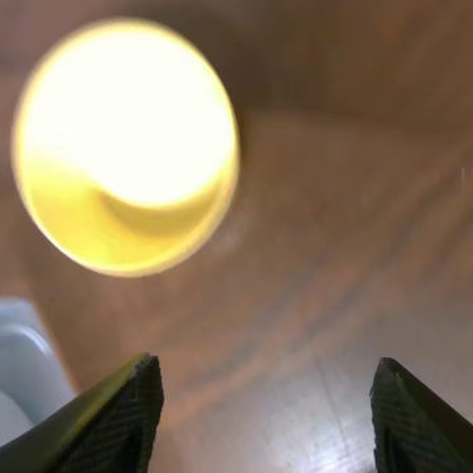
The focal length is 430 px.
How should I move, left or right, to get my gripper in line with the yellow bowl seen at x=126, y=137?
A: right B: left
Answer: B
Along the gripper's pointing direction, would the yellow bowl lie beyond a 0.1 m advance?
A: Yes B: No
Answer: A
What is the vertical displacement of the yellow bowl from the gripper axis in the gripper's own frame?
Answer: 0.018 m up.
